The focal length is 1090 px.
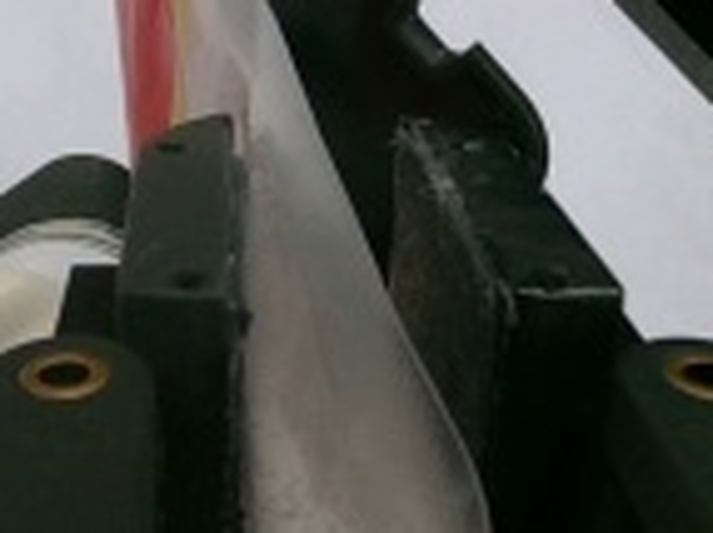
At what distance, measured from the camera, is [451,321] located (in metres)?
0.092

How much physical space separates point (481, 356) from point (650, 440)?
0.051 feet

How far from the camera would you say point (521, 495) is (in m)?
0.086

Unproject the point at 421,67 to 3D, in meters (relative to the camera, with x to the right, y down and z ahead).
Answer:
(0.012, -0.037, 0.204)

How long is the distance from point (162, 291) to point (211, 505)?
0.017m

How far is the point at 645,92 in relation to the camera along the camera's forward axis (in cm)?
48.0

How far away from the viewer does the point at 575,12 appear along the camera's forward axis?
47.8 cm

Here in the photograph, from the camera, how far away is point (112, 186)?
0.240 m

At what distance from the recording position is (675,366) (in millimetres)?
80

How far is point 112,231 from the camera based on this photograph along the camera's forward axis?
23.7 cm

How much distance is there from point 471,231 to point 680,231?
0.385 m

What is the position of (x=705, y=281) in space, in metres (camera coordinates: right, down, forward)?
(0.137, 0.005, 0.453)

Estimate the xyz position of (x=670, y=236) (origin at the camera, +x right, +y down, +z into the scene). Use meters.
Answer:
(0.123, -0.013, 0.452)

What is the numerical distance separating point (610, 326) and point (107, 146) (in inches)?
10.93

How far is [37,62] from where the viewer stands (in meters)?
0.336

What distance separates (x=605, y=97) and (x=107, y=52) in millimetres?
218

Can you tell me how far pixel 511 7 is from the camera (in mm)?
460
